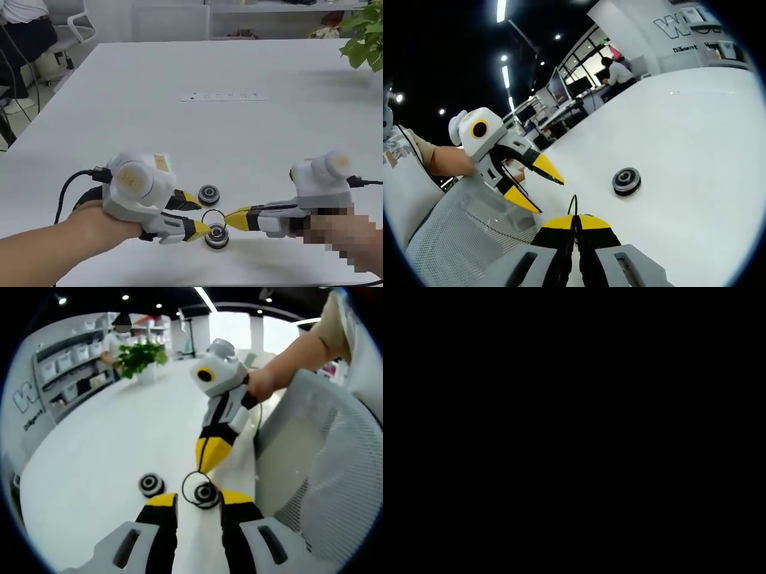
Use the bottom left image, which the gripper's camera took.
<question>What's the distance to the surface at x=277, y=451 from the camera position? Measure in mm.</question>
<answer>222 mm</answer>
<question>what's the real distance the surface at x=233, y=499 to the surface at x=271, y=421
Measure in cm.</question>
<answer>20.9 cm</answer>
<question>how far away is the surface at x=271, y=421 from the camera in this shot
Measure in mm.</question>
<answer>233 mm</answer>
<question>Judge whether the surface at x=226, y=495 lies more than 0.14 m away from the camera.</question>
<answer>no</answer>
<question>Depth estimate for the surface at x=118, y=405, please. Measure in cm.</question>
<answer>51.2 cm</answer>
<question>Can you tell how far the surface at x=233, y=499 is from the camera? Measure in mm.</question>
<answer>87 mm</answer>
